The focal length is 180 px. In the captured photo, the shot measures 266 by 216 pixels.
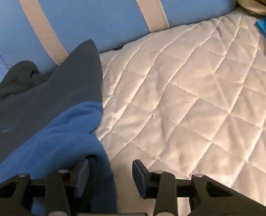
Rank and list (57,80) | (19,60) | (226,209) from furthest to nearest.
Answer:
(19,60), (57,80), (226,209)

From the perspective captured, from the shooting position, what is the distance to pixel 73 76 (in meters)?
0.29

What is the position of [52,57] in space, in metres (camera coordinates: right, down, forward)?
(-0.178, -0.117, 0.382)

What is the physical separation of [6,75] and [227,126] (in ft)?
1.56

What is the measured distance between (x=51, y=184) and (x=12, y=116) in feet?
1.15

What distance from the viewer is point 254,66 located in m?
0.22

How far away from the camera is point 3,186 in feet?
0.21

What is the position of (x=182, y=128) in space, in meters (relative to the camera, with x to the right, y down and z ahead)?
(0.057, 0.023, 0.206)

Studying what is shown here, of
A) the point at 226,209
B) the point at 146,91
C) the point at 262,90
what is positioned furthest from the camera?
the point at 146,91

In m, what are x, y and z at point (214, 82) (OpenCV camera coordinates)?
(0.107, -0.034, 0.224)

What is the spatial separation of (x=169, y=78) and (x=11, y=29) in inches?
14.62

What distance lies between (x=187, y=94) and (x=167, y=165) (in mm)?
92

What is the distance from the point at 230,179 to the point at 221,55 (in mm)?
183

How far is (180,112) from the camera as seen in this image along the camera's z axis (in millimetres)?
219

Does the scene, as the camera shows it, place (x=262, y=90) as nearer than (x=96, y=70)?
Yes

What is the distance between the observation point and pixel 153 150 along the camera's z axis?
0.21 m

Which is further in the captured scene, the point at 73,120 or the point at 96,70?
the point at 96,70

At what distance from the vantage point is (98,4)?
1.001 feet

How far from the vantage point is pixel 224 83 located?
0.22 metres

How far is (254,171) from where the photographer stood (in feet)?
0.47

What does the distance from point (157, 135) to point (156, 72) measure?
3.82 inches

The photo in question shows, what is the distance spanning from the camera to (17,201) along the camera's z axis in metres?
0.06

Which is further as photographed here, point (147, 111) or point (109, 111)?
point (109, 111)
